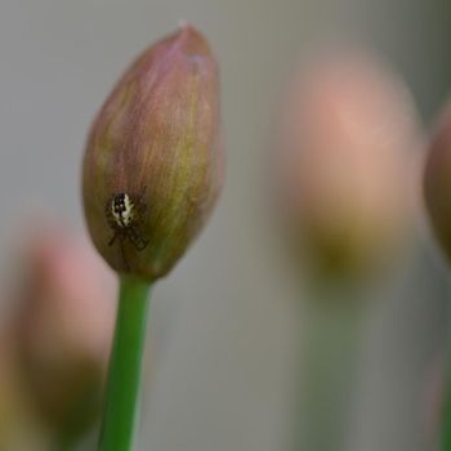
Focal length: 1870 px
From this photo, how wide is the green and pink bud near (155, 156)?
A. 2 cm B. 1 cm
B
